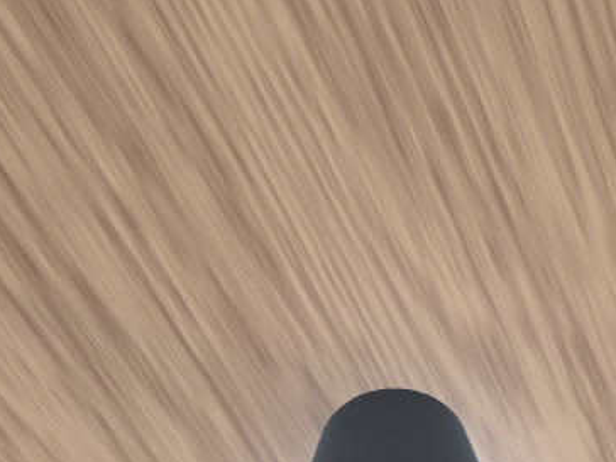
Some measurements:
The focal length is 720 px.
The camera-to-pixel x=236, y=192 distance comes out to 9.6 inches.
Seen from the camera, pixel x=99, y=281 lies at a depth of 10.1 inches.
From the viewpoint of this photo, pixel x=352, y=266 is 9.7 inches away.
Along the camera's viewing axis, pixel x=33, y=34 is 9.2 inches out.
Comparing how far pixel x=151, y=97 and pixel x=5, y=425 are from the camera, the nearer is pixel x=151, y=97.
